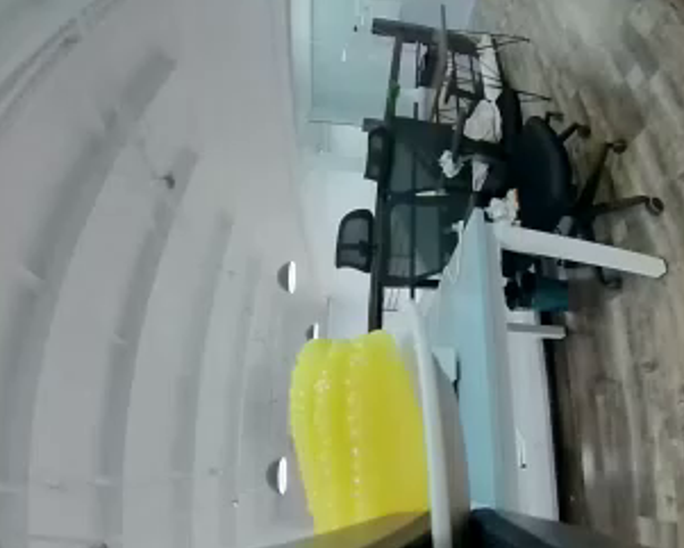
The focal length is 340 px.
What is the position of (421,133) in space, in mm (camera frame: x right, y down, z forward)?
(431, -851, 2009)

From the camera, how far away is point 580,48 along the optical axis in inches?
61.77

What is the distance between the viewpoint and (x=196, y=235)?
5.10m

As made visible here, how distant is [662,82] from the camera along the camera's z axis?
926mm

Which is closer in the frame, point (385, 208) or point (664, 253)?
point (664, 253)

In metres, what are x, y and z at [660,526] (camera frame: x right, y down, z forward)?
(1.024, 0.837, 0.611)

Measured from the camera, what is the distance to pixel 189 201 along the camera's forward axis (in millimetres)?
4930

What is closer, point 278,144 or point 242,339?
point 278,144

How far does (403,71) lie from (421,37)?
34.05 inches

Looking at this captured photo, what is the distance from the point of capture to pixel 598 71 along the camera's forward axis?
138.3cm

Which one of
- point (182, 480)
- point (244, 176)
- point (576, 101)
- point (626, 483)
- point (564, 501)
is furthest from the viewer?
point (244, 176)

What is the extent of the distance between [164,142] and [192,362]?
2.83 metres

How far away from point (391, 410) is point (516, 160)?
154.1 cm

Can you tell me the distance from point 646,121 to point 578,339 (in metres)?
1.05

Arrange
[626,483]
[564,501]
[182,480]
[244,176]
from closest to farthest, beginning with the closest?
[626,483]
[564,501]
[182,480]
[244,176]

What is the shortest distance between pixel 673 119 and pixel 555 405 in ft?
4.84

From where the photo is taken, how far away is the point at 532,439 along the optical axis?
1.39 m

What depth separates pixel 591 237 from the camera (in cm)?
125.0

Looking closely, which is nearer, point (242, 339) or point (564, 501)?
point (564, 501)

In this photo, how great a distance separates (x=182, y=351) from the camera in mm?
4711

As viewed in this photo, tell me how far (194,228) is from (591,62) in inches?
193.77

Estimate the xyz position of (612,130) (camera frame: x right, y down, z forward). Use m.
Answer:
(1.175, -0.745, 1.255)

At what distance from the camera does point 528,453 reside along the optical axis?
1.37 meters
